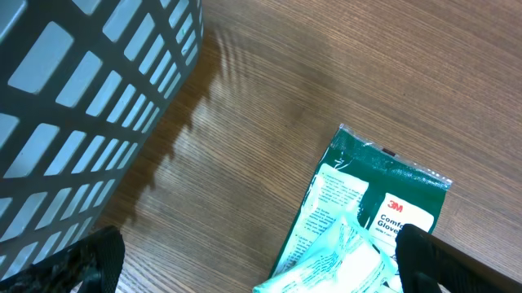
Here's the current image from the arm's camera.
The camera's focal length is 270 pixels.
shift to point the jaws at the grey lattice basket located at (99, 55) = 7.4 centimetres to the left / 5.7 centimetres up
the grey lattice basket range from camera = 12.0 centimetres
